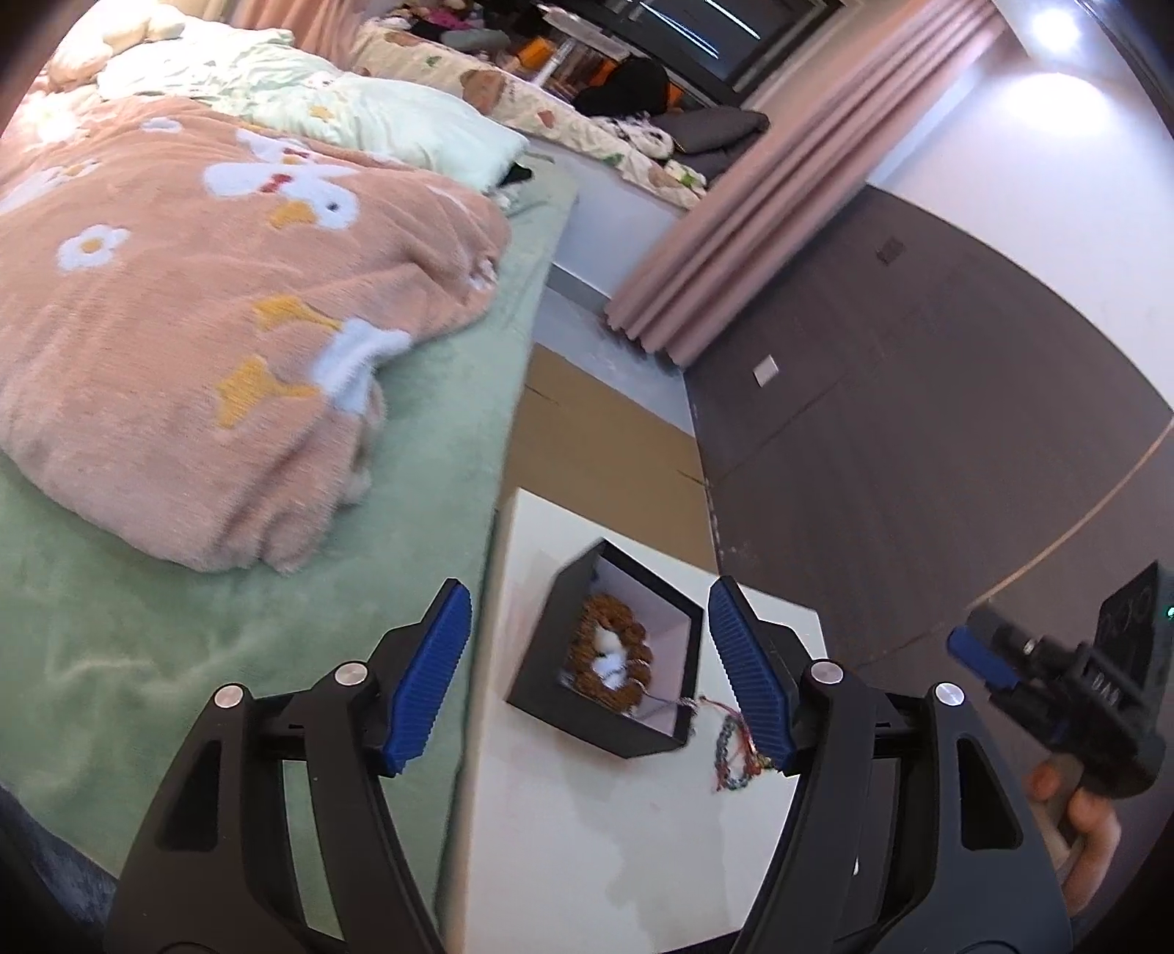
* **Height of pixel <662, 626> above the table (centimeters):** 2.8
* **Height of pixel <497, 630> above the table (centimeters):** 0.0
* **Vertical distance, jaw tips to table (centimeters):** 16.7
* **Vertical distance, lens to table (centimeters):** 26.6
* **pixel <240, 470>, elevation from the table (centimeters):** 5.8
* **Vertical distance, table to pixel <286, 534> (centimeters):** 2.3
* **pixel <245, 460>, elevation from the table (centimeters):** 5.9
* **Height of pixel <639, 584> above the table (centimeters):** 4.4
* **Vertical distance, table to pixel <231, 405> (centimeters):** 7.2
